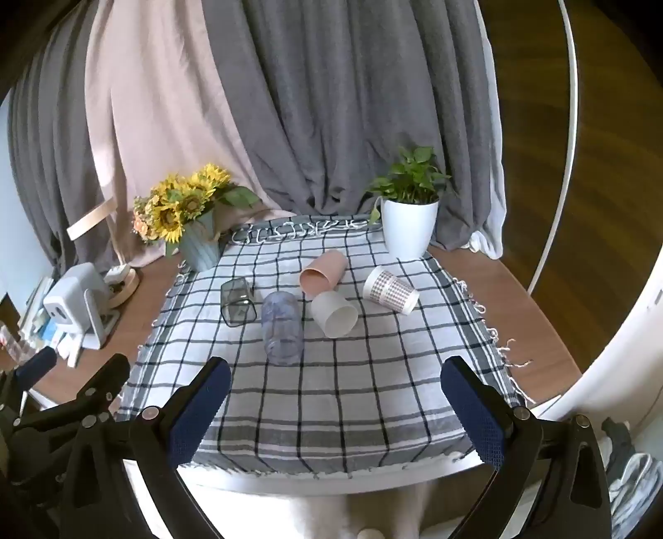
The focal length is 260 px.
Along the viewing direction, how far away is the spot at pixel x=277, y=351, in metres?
0.389 m
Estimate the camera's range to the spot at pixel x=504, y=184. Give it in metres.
0.520 m
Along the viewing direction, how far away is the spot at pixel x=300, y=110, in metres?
0.520 m
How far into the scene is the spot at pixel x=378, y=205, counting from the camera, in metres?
0.574 m
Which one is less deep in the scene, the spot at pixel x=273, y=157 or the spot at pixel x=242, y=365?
the spot at pixel x=242, y=365
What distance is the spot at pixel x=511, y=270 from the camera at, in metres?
0.559 m
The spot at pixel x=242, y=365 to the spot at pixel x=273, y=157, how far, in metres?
0.516 m
